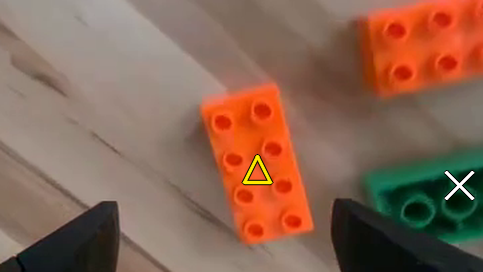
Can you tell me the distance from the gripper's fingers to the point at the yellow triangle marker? 7.1 centimetres
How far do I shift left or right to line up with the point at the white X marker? 9.5 centimetres right
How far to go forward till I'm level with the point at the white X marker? 5.6 centimetres
